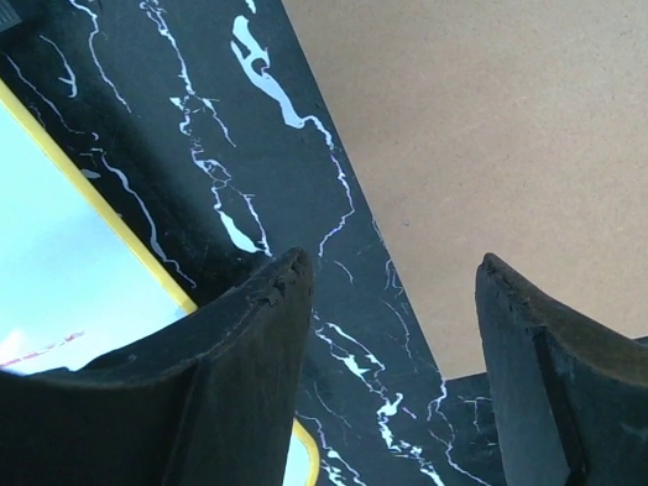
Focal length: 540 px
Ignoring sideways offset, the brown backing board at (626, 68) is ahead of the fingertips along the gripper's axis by 9.4 centimetres.
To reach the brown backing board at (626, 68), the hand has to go right.
